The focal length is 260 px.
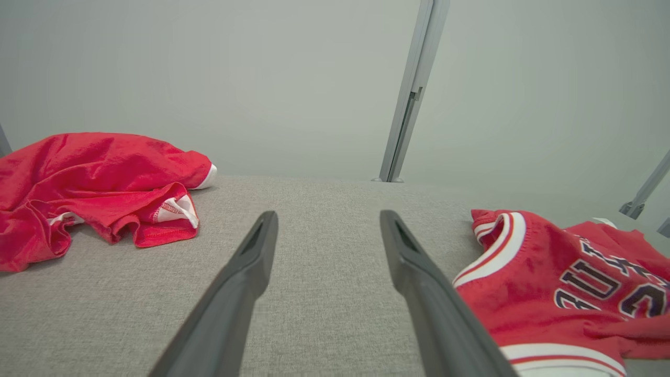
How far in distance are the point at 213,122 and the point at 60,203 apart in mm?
401

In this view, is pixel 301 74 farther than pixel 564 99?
No

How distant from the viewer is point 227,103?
60.4 centimetres

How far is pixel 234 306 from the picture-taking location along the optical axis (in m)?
0.06

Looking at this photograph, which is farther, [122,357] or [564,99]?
[564,99]

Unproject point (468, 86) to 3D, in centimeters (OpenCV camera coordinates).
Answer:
(34.4, -24.7, 66.5)

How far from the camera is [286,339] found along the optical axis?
18.1 cm

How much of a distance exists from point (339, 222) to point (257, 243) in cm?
23.4

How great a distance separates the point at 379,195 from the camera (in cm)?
39.7

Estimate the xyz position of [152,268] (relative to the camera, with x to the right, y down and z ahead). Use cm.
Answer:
(-15.7, 7.5, 22.1)

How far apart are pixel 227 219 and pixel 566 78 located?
2.947 ft

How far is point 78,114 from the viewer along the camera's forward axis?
56.6cm

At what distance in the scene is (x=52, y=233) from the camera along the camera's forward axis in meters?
0.22

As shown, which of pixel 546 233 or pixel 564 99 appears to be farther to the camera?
pixel 564 99

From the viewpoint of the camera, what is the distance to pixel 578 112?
0.73 m

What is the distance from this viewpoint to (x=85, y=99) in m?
0.55

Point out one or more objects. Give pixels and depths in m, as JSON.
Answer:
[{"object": "jersey", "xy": [566, 288], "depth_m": 0.218}]

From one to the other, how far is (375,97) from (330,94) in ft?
0.37
